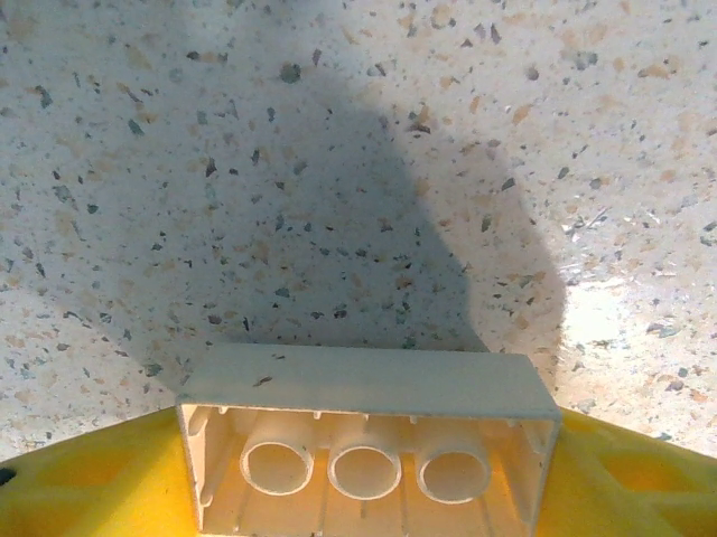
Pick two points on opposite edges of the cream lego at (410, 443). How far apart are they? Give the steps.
Actual span ≈ 6.5 cm
Endpoints: (185, 439), (553, 446)
Apparent span = √((553 - 185)² + (446 - 439)²) = 368 px
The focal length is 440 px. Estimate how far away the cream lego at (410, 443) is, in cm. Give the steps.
Distance from the camera = focal length · actual span / apparent span = 440 · 6.5 / 368 = 7.8 cm
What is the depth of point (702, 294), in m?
0.09
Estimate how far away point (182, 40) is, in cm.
7.5
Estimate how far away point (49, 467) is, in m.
0.07
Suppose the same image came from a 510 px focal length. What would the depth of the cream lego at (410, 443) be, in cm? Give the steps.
Distance from the camera = focal length · actual span / apparent span = 510 · 6.5 / 368 = 9.0 cm
